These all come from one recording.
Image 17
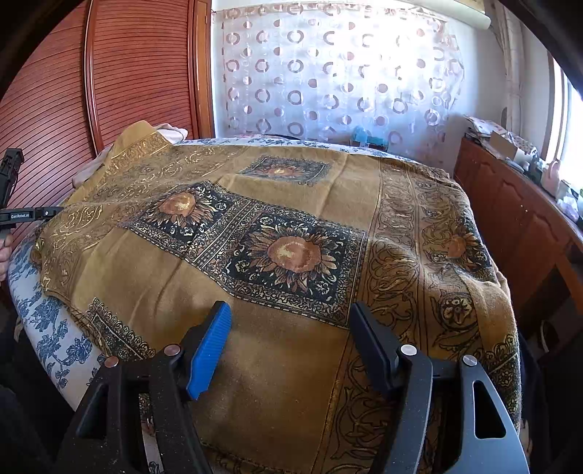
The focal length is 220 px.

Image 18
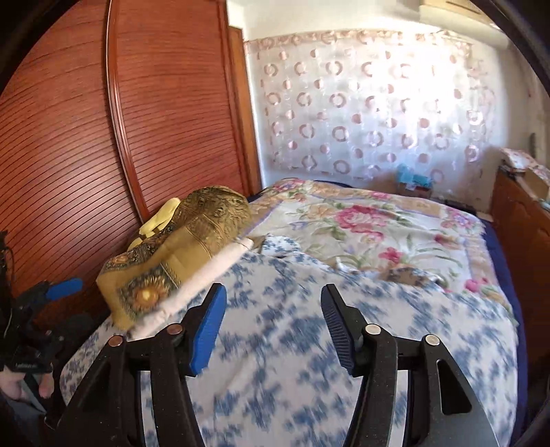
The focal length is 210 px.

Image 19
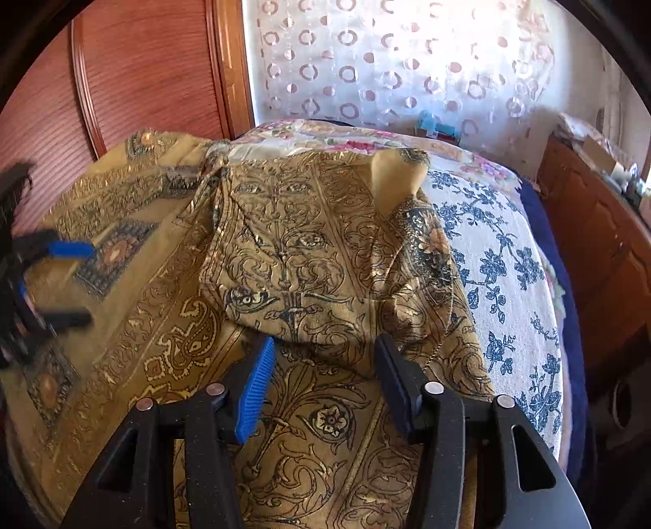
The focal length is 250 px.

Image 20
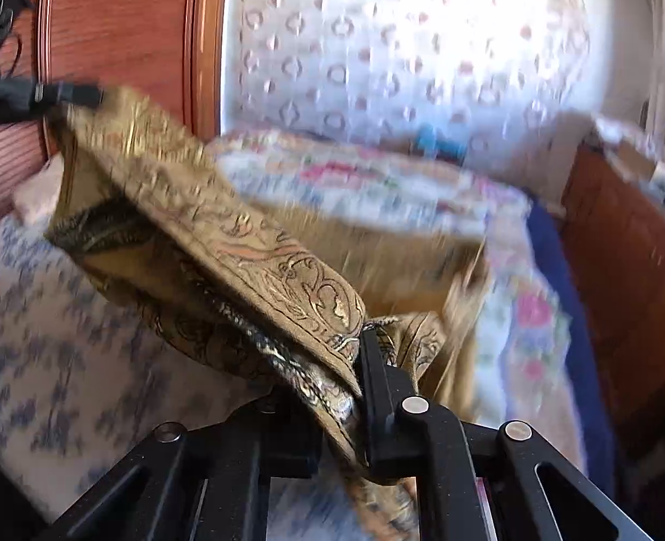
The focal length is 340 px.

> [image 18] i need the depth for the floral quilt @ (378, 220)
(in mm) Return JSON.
{"result_mm": 962}
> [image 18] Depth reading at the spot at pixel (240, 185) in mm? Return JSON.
{"result_mm": 1279}
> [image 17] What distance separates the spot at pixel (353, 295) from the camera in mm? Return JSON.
{"result_mm": 119}
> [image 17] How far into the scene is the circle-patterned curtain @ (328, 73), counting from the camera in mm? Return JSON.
{"result_mm": 1510}
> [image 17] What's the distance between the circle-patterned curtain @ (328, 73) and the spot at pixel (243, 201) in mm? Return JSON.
{"result_mm": 2027}
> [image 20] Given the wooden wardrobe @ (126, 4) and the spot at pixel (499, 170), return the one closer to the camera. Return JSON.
{"result": "wooden wardrobe @ (126, 4)"}
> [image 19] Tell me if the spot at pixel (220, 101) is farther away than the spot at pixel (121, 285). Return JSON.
{"result": true}
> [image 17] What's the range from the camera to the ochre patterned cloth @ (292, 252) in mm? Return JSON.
{"result_mm": 143}
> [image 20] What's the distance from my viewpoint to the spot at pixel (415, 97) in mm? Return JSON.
{"result_mm": 1813}
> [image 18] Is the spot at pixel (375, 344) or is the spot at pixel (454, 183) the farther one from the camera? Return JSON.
{"result": "spot at pixel (454, 183)"}
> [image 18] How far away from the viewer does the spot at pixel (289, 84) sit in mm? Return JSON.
{"result_mm": 1628}
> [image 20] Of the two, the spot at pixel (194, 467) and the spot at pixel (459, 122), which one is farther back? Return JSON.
{"result": "spot at pixel (459, 122)"}
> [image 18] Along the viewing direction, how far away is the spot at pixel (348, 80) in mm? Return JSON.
{"result_mm": 1389}
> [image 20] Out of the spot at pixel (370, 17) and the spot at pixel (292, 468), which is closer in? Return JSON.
{"result": "spot at pixel (292, 468)"}
